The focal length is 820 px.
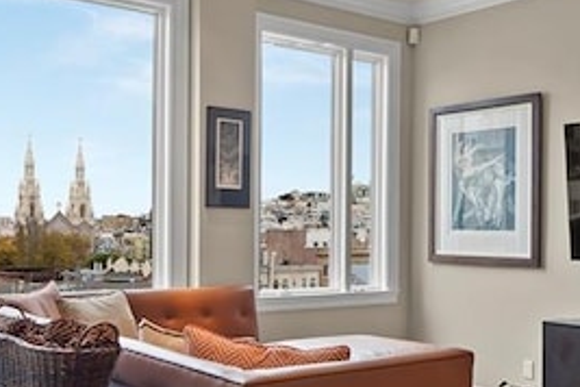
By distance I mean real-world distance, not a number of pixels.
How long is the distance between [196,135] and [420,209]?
1959 mm

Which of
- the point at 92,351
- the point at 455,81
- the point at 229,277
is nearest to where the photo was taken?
the point at 92,351

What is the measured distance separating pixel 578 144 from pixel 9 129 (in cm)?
317

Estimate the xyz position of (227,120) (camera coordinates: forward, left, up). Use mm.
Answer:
(4837, 372, 425)

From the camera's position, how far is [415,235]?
19.5 ft

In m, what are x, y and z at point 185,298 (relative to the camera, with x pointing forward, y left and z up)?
(4.24, 0.55, -0.55)

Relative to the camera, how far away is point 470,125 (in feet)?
18.2

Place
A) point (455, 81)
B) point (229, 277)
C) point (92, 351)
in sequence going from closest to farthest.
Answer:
point (92, 351), point (229, 277), point (455, 81)

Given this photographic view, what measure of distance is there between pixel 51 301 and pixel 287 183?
7.35 ft

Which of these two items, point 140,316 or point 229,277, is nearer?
point 140,316

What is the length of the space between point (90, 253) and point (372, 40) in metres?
2.58

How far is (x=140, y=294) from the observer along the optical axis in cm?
413

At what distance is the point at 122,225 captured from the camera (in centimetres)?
462

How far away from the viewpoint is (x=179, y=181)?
15.5ft

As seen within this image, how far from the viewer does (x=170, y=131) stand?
475 cm

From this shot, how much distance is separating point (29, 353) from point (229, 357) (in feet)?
1.64

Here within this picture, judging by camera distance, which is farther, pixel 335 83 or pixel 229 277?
pixel 335 83

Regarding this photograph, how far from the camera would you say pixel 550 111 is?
16.7 ft

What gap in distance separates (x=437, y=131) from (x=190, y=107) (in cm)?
191

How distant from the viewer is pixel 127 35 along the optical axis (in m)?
4.70

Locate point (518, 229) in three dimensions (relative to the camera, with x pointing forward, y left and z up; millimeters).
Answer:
(5231, -1459, -233)

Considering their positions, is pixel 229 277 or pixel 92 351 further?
pixel 229 277

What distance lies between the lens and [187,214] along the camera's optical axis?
4.77 meters
